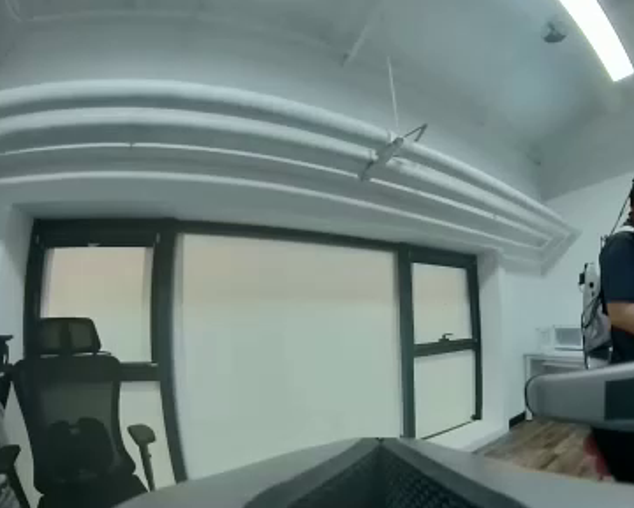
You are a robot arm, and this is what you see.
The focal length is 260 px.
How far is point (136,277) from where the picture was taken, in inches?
62.8 in
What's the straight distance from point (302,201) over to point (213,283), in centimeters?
77.5 cm
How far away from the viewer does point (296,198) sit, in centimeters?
172.0 cm
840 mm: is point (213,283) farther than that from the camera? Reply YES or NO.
YES
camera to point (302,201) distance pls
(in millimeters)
1725 mm
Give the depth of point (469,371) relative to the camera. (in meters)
2.170 m
